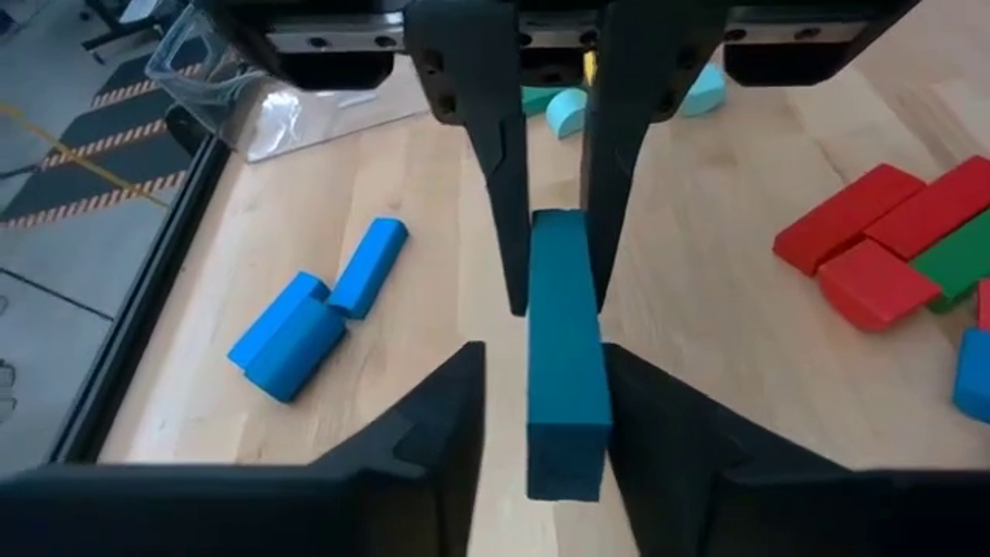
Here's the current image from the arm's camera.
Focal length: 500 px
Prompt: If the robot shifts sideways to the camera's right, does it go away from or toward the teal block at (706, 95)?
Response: Toward

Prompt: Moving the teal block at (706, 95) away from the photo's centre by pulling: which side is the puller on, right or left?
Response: Right

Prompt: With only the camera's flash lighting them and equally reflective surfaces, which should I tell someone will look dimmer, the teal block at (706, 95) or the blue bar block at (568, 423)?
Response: The teal block

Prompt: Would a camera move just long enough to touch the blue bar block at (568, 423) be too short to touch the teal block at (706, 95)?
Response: Yes

